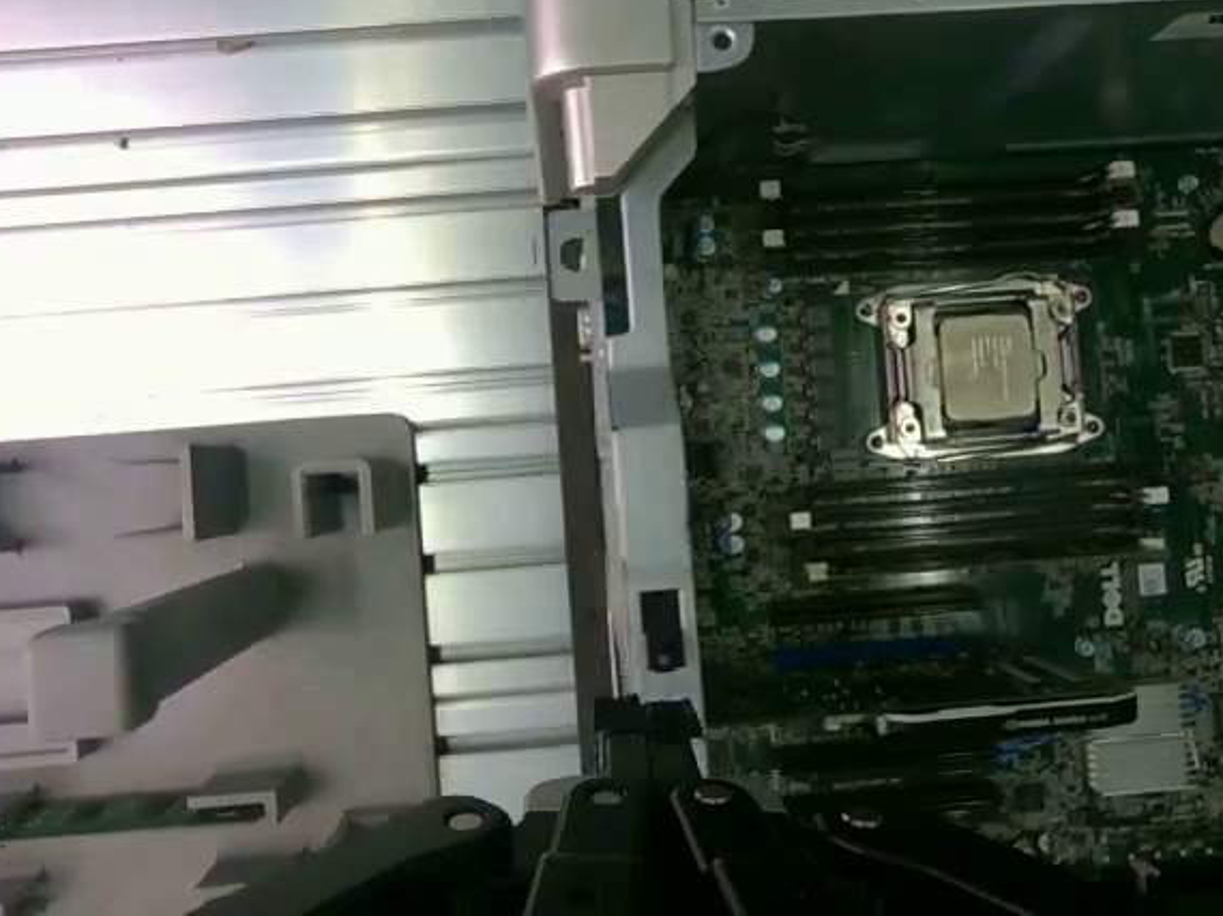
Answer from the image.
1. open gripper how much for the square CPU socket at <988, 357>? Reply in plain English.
1.7 in wide.
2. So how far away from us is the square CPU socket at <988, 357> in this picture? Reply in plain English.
Close to 14.0 in.
